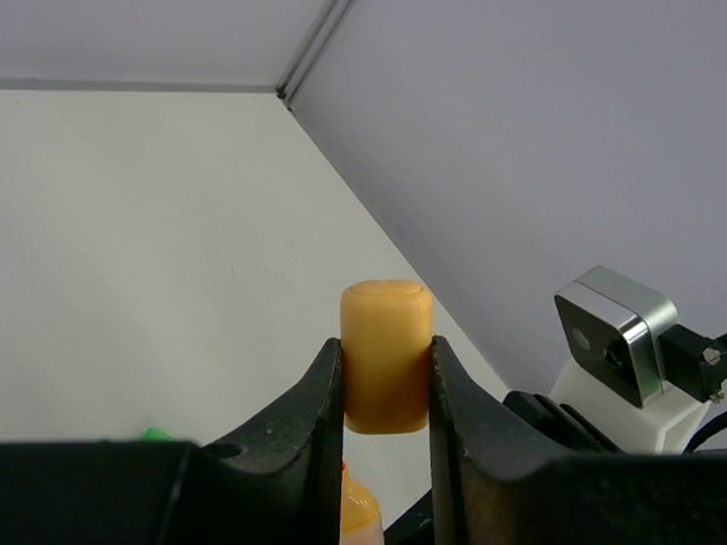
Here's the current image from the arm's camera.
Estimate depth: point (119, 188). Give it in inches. Around 23.0 inches
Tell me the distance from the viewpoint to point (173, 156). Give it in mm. Around 662 millimeters
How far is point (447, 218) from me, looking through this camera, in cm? Around 82.8 centimeters
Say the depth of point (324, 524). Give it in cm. Around 9.0 centimeters
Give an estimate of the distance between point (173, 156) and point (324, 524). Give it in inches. Around 25.2 inches
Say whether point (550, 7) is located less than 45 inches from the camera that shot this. Yep
